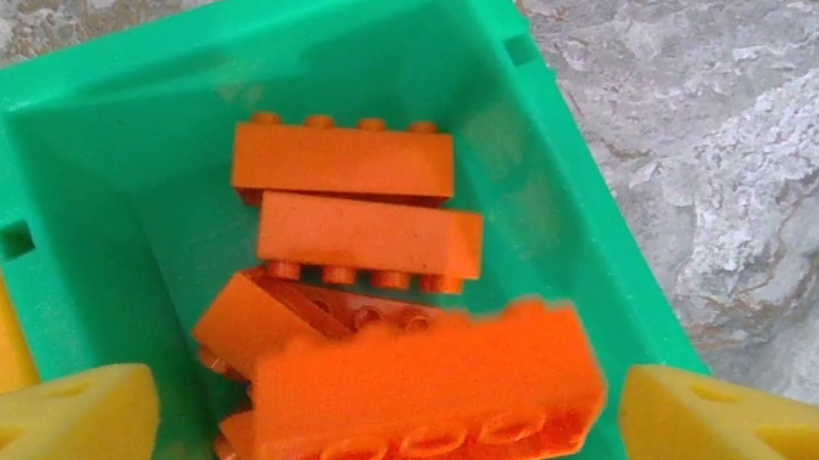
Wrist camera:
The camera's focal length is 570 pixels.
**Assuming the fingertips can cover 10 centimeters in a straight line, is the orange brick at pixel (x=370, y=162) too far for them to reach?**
no

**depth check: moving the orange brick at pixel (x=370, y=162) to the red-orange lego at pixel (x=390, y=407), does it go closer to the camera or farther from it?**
closer

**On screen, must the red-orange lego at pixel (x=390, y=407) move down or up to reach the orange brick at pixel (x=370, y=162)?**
up

